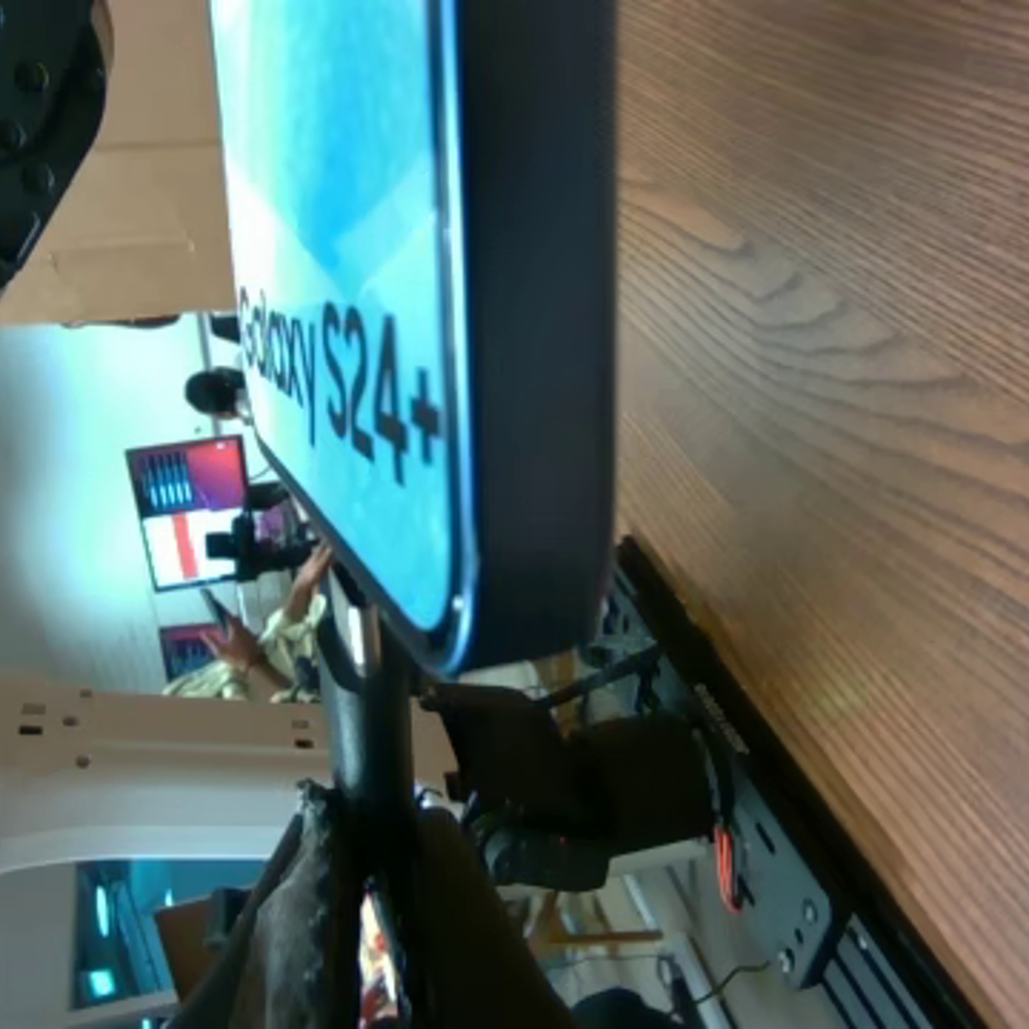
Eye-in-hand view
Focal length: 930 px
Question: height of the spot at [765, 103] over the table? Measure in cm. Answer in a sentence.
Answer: Its height is 0.0 cm.

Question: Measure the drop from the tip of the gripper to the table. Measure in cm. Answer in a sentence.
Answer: The tips are 22.4 cm up.

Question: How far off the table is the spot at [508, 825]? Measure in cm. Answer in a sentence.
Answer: It's 13.9 cm up.

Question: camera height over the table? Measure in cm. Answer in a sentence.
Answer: The camera is at 23.7 cm.

